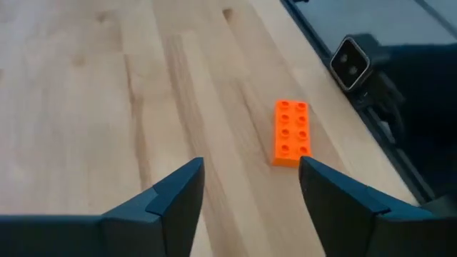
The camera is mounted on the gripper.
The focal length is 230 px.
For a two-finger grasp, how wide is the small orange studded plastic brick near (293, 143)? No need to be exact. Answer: 3 cm.
